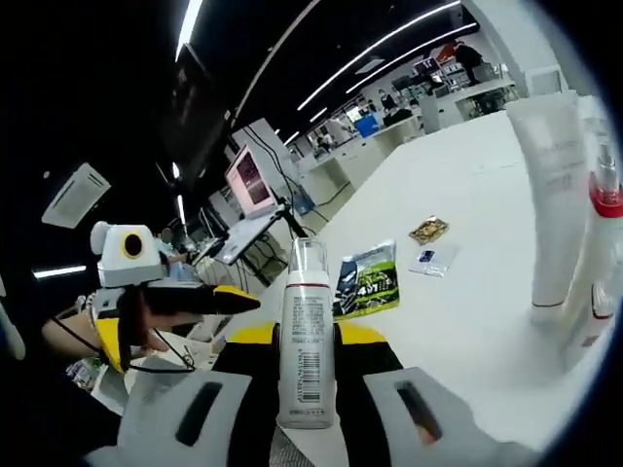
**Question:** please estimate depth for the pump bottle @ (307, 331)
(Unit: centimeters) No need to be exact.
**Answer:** 10 cm

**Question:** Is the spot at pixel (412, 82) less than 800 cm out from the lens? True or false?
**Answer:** true

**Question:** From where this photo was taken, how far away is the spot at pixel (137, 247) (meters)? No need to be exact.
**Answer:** 0.16 m

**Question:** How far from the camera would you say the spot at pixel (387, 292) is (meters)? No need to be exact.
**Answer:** 0.28 m

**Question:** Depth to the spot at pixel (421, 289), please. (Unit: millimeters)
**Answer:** 239 mm

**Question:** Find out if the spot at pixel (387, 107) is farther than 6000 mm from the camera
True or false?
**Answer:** false

